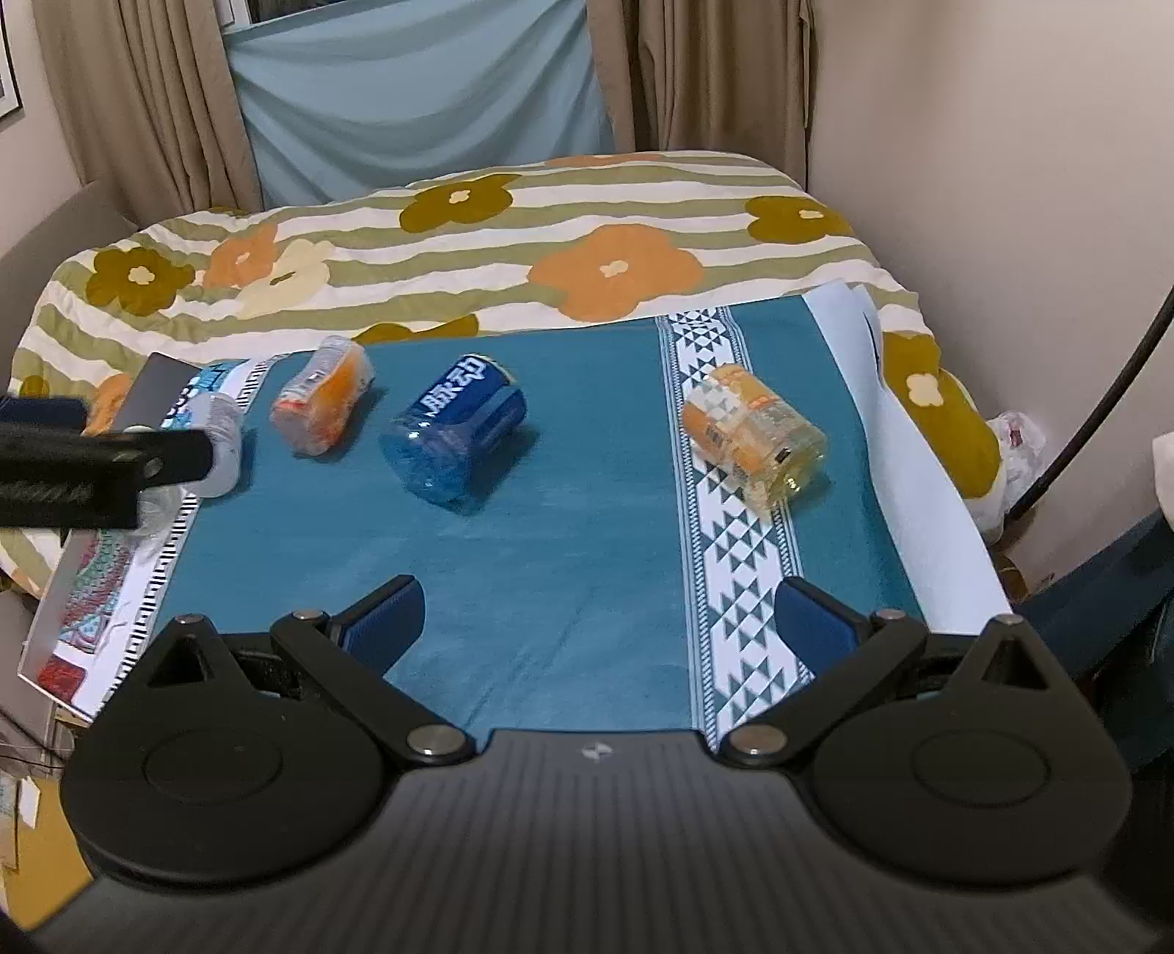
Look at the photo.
Q1. Please work out how wide the blue cup is.
A1. about 59 millimetres

Q2. What distance is the blue cup from the camera at?
A2. about 329 millimetres

Q3. Roughly how long would you say the blue cup is?
A3. about 105 millimetres

Q4. Please estimate how far the orange label at (756, 437) lies from the blue cup at (456, 437).
A4. about 180 millimetres

